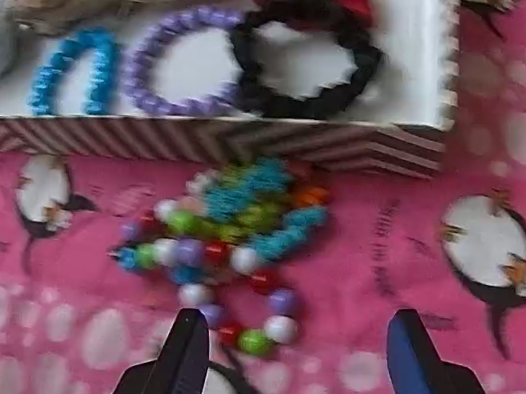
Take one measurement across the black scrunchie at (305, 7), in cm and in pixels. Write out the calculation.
Physical span ≈ 5.8 cm
Edges: (238, 63), (378, 48)
Span in pixels = √((378 - 238)² + (63 - 48)²) = 141 px
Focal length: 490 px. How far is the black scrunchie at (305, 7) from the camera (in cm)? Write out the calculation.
Depth = focal length × physical span / span in pixels = 490 × 5.8 / 141 = 20.2 cm
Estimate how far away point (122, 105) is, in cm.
21.8
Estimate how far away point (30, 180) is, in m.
0.214
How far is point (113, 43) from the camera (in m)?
0.234
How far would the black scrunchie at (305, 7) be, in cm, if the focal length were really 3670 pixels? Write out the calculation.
Depth = focal length × physical span / span in pixels = 3670 × 5.8 / 141 = 151.0 cm
